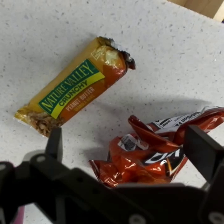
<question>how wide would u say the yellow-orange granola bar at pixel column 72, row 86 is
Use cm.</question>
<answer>4.2 cm</answer>
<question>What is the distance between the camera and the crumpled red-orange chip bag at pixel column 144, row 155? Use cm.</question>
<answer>21.8 cm</answer>
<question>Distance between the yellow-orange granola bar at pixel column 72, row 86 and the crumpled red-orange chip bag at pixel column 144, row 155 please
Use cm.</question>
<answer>9.5 cm</answer>
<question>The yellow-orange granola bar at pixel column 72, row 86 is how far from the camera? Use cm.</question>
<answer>22.0 cm</answer>
